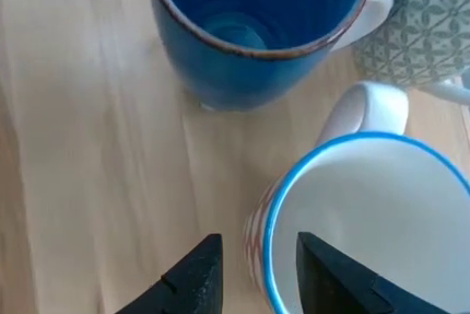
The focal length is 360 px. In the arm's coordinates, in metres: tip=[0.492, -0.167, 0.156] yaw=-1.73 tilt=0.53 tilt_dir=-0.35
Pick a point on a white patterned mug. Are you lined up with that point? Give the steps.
White patterned mug: at (451, 28)
Going straight down, the gripper lands at: (259, 247)
Offset right in the picture: about 0.096 m
Offset up in the picture: about 0.098 m
Picture right, in the arm's axes = (cos(yaw), sin(yaw)) = (cos(-1.73), sin(-1.73)) = (-0.159, -0.987)
Picture up, in the arm's axes = (-sin(yaw), cos(yaw)) = (0.987, -0.159)
Move = offset right * picture right + offset up * picture up = 0.096 * (-0.159, -0.987) + 0.098 * (0.987, -0.159) = (0.081, -0.110) m
Goal = tip + move = (0.492, -0.167) + (0.081, -0.110) = (0.573, -0.277) m
Length of the move = sqrt(0.081^2 + (-0.110)^2) = 0.137 m
Lined up (within 0.02 m)? 0.137 >= 0.02, so no
